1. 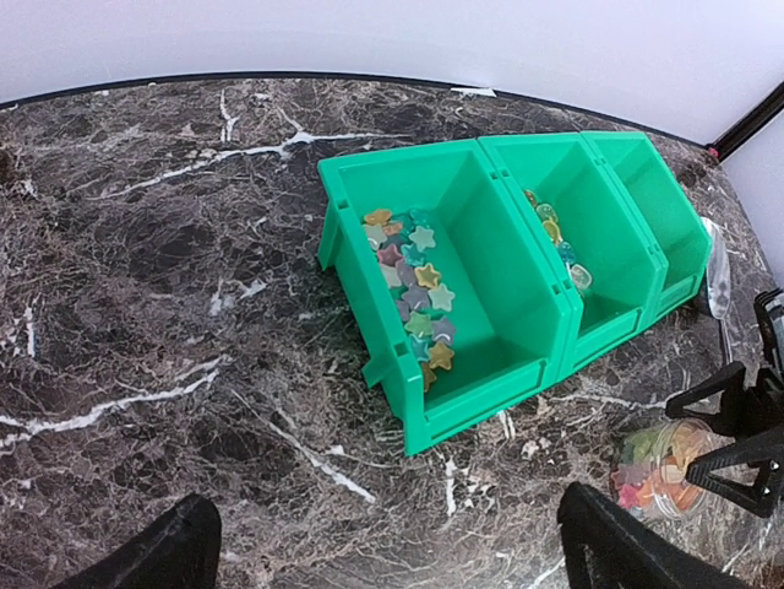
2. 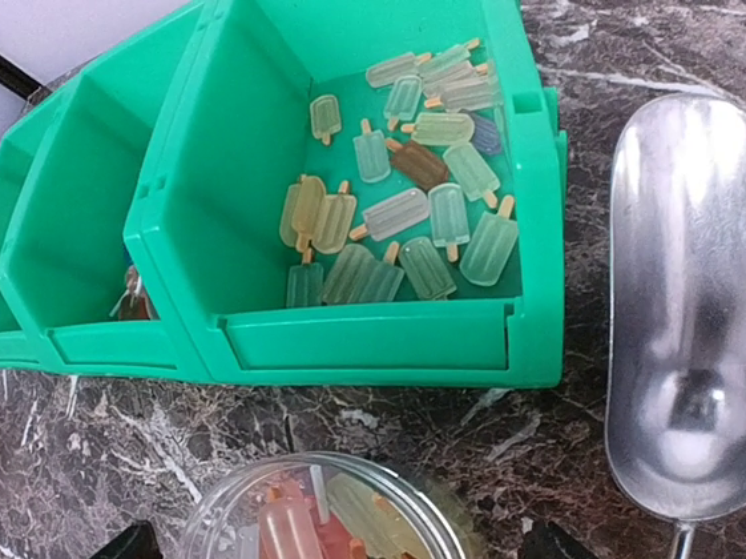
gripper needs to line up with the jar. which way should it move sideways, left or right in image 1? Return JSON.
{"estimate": "right"}

